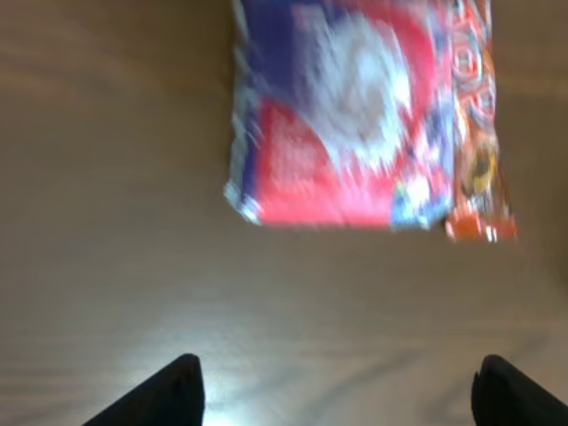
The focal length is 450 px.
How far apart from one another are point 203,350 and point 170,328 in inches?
0.97

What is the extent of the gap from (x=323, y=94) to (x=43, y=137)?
16.5cm

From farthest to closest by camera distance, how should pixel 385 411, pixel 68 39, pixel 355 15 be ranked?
pixel 385 411
pixel 68 39
pixel 355 15

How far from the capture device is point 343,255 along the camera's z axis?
29.9 centimetres

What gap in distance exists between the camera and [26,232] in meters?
0.27

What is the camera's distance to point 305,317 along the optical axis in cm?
29.5

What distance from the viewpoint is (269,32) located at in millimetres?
235

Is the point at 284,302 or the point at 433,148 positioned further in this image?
the point at 284,302

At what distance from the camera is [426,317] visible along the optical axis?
12.08 inches

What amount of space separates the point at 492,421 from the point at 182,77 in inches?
10.20

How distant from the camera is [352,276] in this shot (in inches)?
11.81

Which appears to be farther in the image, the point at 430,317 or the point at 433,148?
the point at 430,317

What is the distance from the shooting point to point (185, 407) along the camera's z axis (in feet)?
0.29

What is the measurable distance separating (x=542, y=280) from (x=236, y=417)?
0.24 m

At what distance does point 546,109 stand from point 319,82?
7.95 inches

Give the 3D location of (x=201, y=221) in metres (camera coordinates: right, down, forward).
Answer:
(-0.050, 0.005, 0.287)

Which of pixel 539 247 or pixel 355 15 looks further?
pixel 539 247

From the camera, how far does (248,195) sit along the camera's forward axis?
23.8 cm

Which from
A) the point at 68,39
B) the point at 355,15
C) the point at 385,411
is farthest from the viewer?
the point at 385,411

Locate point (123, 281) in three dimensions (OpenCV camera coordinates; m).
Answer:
(-0.095, 0.042, 0.281)

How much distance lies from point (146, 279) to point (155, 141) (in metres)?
0.08

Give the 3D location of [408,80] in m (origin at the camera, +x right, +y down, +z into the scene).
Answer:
(0.067, -0.071, 0.236)

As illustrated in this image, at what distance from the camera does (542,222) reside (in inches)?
12.55
